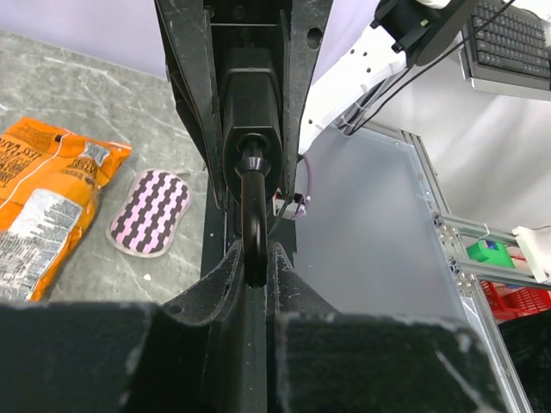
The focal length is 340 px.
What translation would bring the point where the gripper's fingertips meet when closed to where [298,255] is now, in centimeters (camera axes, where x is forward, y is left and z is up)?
(43.3, -4.7, -6.2)

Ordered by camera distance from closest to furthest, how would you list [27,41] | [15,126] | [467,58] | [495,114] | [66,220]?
[66,220], [15,126], [467,58], [27,41], [495,114]

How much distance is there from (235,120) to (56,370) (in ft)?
0.357

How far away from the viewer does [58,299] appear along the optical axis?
40.6cm

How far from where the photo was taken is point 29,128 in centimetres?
48.9

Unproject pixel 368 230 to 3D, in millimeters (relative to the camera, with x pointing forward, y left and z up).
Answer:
(692, -194, -44)

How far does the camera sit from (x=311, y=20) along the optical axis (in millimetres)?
144

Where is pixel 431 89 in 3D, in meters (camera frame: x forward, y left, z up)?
(0.918, -0.432, 0.329)

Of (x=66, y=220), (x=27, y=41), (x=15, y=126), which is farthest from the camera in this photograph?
(x=27, y=41)

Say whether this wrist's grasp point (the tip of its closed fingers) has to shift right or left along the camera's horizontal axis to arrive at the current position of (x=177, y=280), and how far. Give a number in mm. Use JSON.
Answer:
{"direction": "left", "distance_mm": 131}

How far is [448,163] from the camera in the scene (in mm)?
1177

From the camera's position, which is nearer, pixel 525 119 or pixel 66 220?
pixel 66 220

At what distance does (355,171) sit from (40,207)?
61.0cm

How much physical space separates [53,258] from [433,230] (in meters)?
0.746

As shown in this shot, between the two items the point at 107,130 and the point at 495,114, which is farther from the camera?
the point at 495,114

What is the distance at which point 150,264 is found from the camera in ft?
1.552

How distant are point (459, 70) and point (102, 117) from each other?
865 mm

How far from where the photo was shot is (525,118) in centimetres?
103.9

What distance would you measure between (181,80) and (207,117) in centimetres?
3.1

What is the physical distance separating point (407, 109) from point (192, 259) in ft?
2.543

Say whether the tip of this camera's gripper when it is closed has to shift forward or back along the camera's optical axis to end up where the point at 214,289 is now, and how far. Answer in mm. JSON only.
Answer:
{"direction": "back", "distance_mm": 60}

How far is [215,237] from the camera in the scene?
0.544m

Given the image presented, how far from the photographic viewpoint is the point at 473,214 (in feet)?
4.809

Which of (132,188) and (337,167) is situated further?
(337,167)

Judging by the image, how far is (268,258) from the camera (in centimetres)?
11.6

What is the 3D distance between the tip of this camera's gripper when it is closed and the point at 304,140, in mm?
366

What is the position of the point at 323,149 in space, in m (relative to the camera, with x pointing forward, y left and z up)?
(0.774, -0.112, 0.136)
